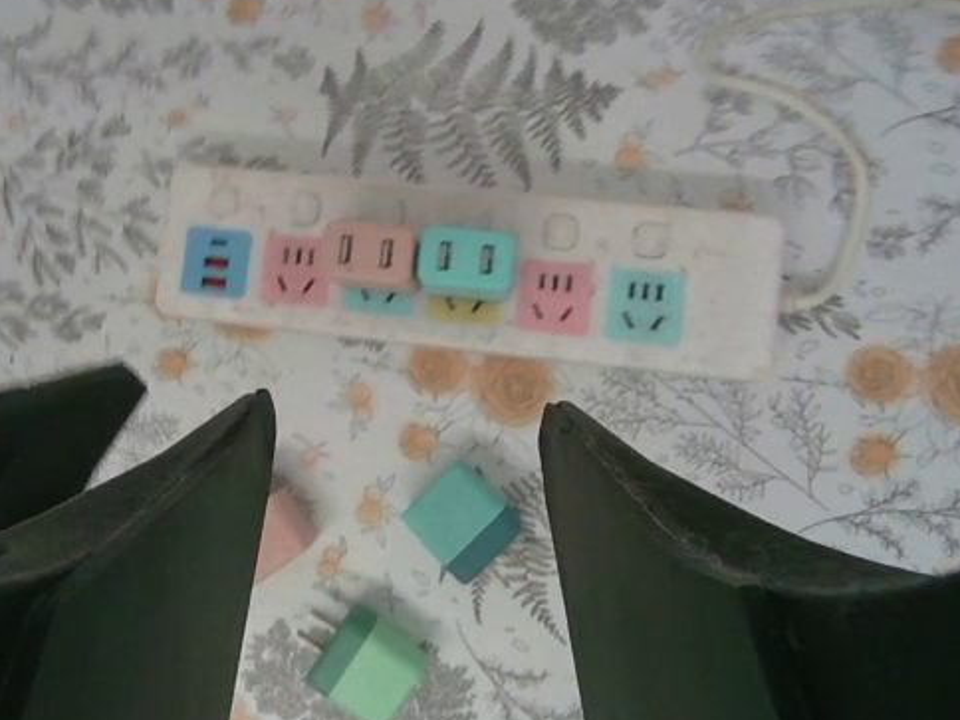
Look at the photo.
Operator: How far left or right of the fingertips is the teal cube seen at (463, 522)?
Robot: right by 2.5 cm
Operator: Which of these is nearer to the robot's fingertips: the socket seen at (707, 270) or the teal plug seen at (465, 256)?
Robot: the teal plug
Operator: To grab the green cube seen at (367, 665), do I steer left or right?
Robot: left
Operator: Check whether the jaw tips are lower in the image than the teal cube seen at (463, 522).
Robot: no
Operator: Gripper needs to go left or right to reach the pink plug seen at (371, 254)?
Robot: left
